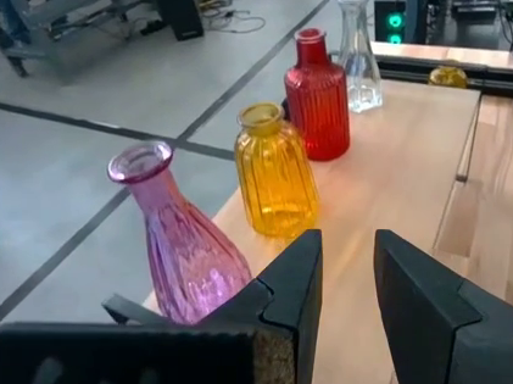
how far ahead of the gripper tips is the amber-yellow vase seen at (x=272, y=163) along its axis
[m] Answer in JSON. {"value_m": 0.189}
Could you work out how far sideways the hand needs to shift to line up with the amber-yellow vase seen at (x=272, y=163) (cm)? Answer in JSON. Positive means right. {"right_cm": -4.5}
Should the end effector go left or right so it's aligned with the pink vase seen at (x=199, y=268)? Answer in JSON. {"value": "left"}
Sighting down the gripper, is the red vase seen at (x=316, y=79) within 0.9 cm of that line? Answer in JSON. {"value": false}
